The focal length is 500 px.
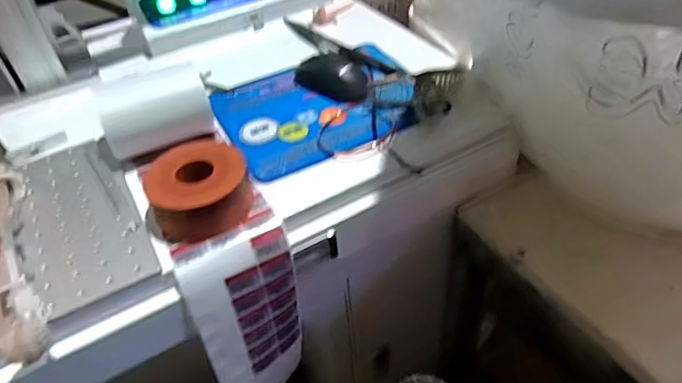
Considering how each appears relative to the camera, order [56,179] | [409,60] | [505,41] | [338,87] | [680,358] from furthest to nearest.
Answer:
[409,60] → [338,87] → [56,179] → [680,358] → [505,41]

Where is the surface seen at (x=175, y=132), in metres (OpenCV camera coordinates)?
(-0.191, -0.068, 0.580)

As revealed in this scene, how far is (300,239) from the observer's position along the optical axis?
20.44 inches

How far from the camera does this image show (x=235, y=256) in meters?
0.484

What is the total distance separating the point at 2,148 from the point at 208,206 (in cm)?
29.0

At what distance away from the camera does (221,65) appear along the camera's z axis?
2.385ft

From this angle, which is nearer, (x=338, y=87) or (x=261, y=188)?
(x=261, y=188)

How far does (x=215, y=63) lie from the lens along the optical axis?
2.394 feet

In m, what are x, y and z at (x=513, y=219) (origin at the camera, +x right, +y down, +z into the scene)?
(0.209, 0.034, 0.609)

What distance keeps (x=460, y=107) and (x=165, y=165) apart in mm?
355

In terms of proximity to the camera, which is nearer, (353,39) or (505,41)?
(505,41)

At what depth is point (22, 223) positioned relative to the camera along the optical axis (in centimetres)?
51.1

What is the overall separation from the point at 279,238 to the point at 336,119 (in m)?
0.180

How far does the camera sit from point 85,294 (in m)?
0.443

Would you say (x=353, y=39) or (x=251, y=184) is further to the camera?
(x=353, y=39)

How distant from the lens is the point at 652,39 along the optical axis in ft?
1.036

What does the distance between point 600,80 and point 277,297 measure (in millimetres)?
359

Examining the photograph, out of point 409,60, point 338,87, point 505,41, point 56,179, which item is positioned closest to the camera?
point 505,41

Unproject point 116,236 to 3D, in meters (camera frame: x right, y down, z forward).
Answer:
(-0.218, 0.044, 0.492)

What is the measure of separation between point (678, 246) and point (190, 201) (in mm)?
557

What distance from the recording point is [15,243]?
0.486 m

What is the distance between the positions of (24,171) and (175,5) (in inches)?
13.69

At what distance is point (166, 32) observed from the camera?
76.3 centimetres
